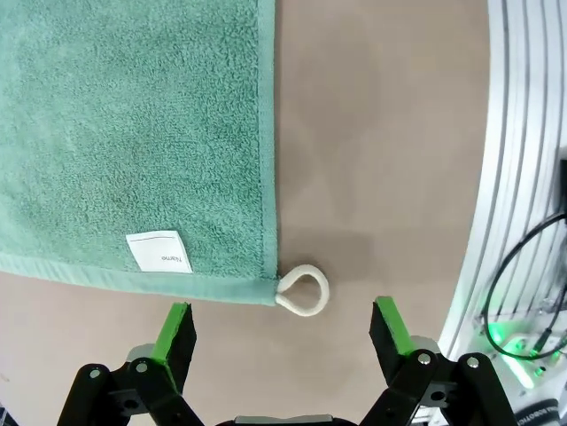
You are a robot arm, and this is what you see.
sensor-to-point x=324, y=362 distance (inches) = 8.1
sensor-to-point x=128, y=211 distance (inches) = 6.8
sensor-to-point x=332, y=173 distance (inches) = 6.2
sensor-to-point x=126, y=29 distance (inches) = 5.3
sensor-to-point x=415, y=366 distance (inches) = 3.5
